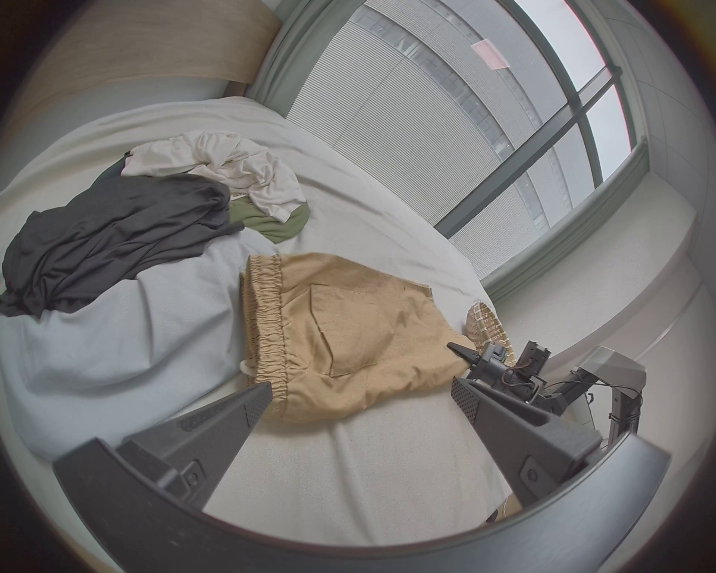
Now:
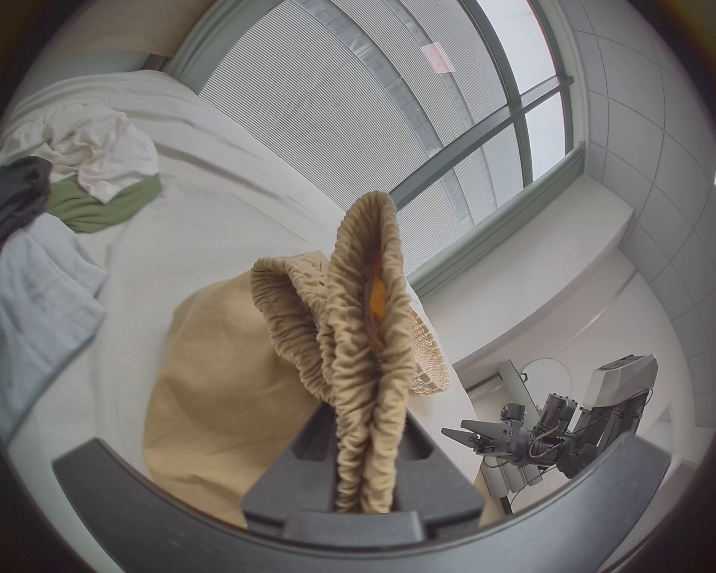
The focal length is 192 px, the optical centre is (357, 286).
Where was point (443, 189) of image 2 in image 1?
[517, 192]
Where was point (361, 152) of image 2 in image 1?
[437, 161]
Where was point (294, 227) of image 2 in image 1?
[397, 238]
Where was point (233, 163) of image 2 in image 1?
[342, 185]
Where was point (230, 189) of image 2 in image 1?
[350, 209]
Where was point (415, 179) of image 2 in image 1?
[489, 183]
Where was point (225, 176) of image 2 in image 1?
[342, 198]
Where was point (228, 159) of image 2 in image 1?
[338, 182]
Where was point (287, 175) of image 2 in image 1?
[377, 190]
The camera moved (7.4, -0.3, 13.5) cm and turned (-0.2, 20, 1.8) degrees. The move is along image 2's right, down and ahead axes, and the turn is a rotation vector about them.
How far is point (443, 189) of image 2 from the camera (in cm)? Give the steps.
Match in image 1: (517, 192)
Lens distortion: too large to triangulate
Depth by eye ≈ 126.6 cm
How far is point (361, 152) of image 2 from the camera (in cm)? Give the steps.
Match in image 1: (437, 161)
Lens distortion: too large to triangulate
Depth by eye ≈ 105.4 cm
